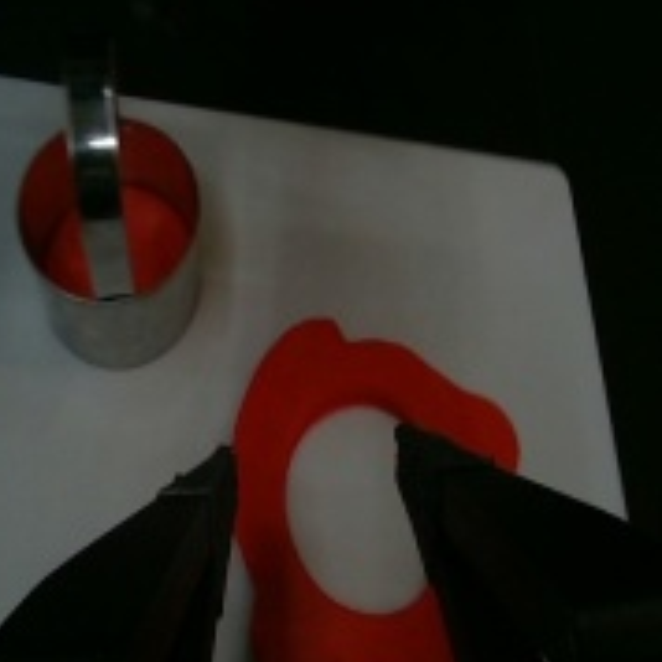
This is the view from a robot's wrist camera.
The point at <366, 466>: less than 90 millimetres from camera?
nope
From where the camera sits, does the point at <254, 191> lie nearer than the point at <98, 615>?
nope
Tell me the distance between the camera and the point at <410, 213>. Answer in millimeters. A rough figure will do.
241 millimetres
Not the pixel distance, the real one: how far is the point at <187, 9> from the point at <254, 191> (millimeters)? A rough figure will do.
84 millimetres
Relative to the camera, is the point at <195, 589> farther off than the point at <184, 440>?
nope
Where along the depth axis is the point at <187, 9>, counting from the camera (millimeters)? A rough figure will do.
266 millimetres
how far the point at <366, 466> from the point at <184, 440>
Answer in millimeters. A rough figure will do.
62 millimetres
